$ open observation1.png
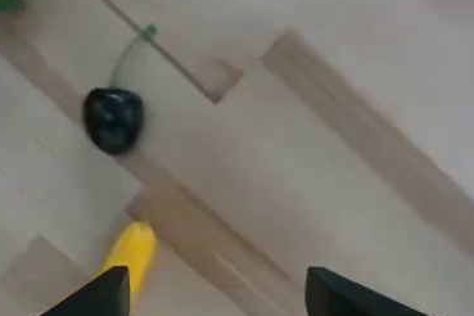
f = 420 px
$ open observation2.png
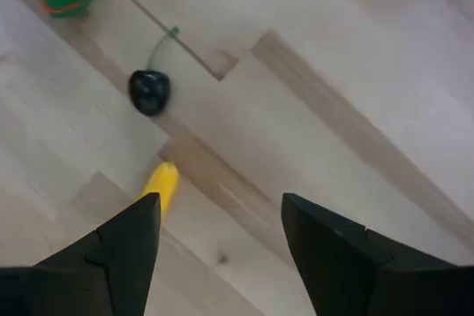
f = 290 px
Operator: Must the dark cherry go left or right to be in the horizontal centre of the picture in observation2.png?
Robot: Right
